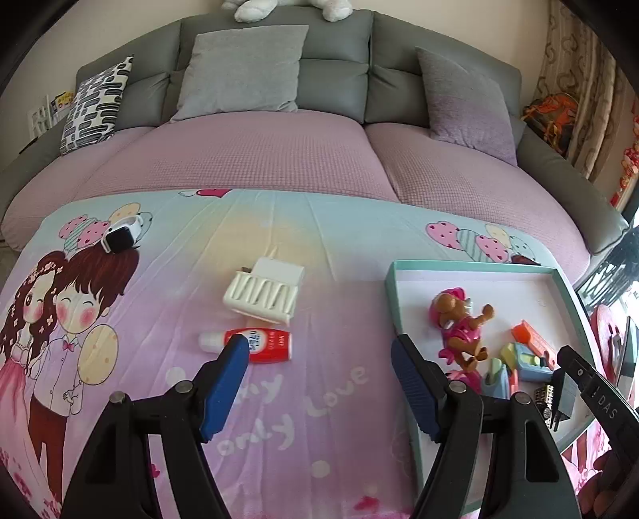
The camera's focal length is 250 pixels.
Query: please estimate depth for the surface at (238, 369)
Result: 94 mm
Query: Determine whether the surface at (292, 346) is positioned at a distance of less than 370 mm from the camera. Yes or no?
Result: Yes
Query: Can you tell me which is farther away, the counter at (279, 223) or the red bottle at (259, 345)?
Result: The counter
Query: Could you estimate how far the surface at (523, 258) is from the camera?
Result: 284 mm
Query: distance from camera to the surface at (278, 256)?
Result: 247 mm
